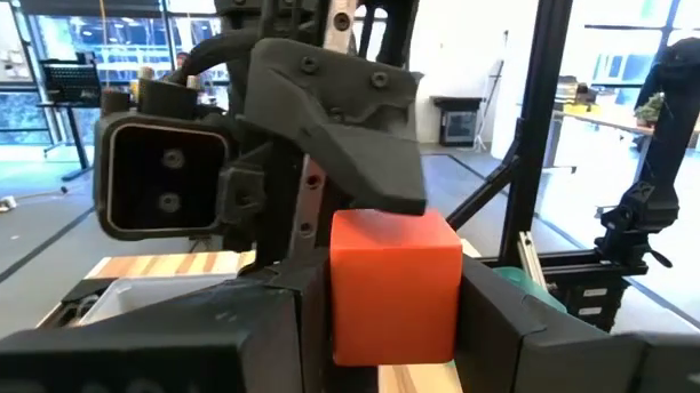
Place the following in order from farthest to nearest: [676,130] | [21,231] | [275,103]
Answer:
[21,231]
[676,130]
[275,103]

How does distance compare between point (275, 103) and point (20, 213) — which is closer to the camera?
point (275, 103)

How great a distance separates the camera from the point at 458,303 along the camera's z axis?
0.089 meters

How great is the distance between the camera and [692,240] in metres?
2.630

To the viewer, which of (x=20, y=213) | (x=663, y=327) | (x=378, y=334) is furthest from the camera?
(x=20, y=213)

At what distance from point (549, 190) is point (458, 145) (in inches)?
61.16

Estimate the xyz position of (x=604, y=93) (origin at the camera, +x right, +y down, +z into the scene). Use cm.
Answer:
(259.4, -105.5, 375.5)

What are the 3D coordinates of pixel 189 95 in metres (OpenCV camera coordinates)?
(-0.064, -0.040, 0.147)

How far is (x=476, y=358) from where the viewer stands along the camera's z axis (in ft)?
0.271

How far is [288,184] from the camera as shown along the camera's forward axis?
149 mm

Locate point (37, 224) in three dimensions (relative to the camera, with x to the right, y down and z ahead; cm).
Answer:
(-238.4, 21.4, 278.9)

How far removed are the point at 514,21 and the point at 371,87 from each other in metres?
5.180

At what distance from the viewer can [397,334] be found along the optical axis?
9.0 cm

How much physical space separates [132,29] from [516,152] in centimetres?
449.9

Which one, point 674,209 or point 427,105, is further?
point 427,105

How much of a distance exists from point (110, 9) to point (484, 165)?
14.365 feet

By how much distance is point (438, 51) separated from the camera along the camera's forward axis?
182.30 inches

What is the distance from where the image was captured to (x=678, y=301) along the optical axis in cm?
200.6

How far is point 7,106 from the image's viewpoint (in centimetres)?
398.0

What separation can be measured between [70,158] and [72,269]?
264.0 cm

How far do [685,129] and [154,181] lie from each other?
2.555 feet

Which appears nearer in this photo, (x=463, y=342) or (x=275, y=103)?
(x=463, y=342)

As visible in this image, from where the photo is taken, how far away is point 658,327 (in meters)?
1.808
